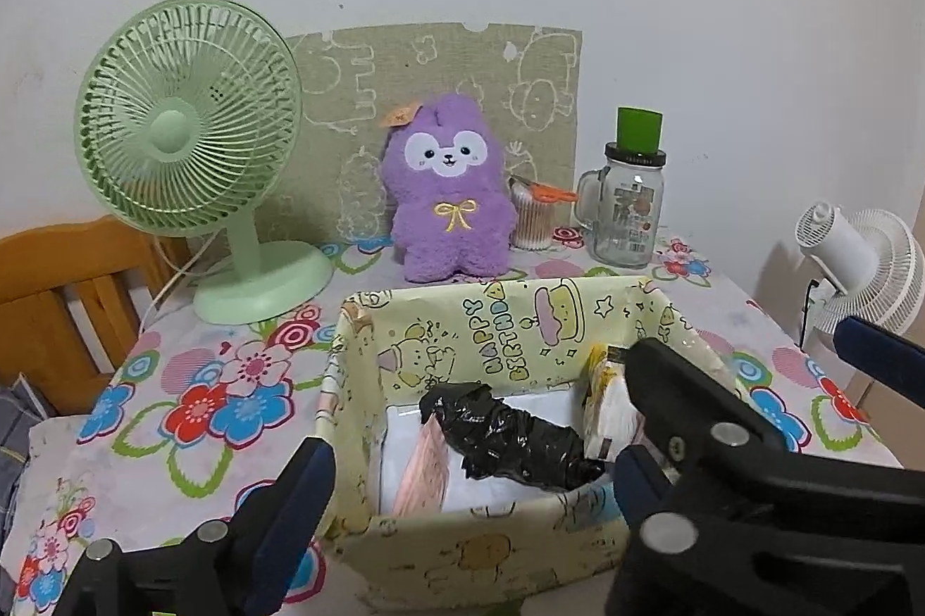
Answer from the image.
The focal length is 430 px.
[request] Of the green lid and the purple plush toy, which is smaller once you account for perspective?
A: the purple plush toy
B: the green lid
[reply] B: the green lid
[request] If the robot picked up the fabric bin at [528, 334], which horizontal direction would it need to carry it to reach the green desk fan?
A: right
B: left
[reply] B: left
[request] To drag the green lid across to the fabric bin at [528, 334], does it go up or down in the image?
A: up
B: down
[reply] B: down
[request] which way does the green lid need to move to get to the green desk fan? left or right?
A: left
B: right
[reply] A: left
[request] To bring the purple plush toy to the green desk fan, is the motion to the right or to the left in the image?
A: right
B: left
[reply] B: left
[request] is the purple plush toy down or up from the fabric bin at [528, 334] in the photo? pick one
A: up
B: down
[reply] A: up
